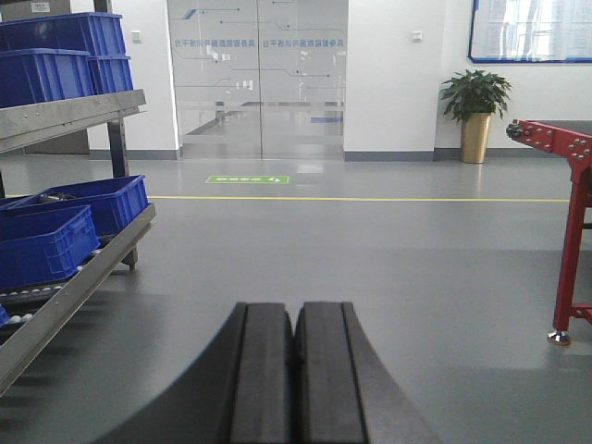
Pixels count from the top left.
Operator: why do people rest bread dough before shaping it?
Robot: resting lets the gluten relax so the dough stretches without springing back.
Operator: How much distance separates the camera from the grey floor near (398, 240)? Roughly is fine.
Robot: around 2.8 m
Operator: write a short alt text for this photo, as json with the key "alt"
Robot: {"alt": "a wide grey floor in an industrial room, with bins on a rack at the left, a metal frame at the right and a potted plant by the far wall"}
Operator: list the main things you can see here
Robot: bins, metal rack, potted plant, glass doors, red frame, gripper fingers
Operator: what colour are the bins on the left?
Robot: dark blue
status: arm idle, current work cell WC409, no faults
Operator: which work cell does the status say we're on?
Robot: WC409
